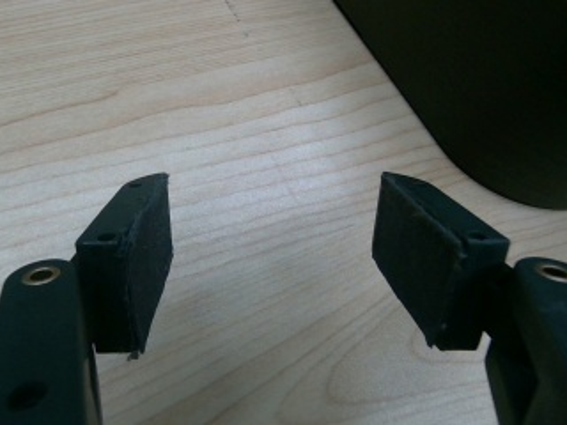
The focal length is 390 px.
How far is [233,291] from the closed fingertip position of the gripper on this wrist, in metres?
0.028

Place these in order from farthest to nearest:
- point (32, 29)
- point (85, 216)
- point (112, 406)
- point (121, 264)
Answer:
point (32, 29) → point (85, 216) → point (112, 406) → point (121, 264)

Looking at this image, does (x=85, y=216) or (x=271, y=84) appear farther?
(x=271, y=84)

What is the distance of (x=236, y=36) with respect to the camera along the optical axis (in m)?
0.175

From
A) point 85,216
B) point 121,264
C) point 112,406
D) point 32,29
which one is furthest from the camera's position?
point 32,29

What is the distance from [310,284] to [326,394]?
0.032 metres

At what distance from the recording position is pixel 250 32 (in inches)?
7.00

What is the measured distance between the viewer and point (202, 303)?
11.6 centimetres

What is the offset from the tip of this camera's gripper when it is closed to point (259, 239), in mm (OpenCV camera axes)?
(-8, 7, 17)

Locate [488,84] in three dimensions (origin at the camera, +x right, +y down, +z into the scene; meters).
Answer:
(0.067, -0.043, 0.134)

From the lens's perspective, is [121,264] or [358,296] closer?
[121,264]

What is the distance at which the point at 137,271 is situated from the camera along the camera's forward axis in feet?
0.246

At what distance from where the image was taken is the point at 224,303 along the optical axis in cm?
11.7

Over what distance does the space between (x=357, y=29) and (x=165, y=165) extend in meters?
0.115

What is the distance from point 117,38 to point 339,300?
144mm

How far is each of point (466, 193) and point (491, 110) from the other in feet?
0.105

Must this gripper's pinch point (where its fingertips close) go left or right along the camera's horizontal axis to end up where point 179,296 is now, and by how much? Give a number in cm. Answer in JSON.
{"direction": "left", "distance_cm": 3.1}

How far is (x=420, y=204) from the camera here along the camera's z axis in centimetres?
8.9

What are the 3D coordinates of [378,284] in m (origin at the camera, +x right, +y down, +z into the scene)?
(0.031, 0.023, 0.129)

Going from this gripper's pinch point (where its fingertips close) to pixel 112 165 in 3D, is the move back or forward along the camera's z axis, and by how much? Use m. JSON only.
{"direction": "forward", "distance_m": 0.021}

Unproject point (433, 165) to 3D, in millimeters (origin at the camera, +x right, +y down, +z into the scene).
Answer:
(58, -18, 157)

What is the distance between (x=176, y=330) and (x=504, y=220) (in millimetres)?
124

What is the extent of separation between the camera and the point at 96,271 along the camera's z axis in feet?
0.224

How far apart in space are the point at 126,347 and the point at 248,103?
11.1 cm

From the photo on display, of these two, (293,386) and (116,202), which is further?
(293,386)

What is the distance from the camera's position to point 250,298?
4.69 inches

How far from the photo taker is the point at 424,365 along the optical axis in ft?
0.391
